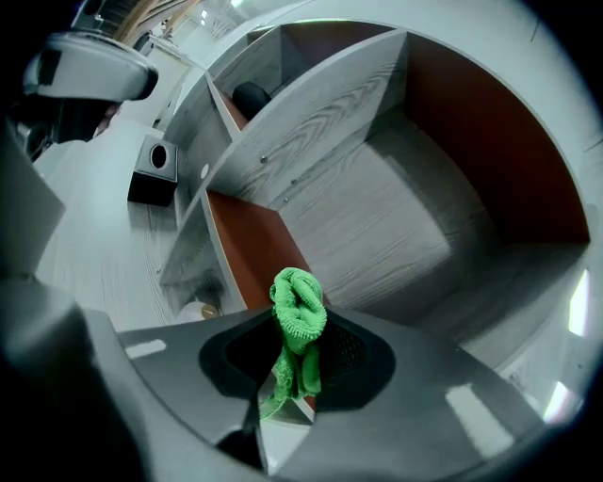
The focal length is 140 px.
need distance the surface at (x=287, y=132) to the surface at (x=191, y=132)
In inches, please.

25.5 in

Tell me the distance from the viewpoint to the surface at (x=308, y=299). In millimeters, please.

78 mm

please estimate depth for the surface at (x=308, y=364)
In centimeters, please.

6.5 cm

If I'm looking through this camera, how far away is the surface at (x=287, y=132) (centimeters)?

12.2 cm

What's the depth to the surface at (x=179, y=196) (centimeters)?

38.3 cm

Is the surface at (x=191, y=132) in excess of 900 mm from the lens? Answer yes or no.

No

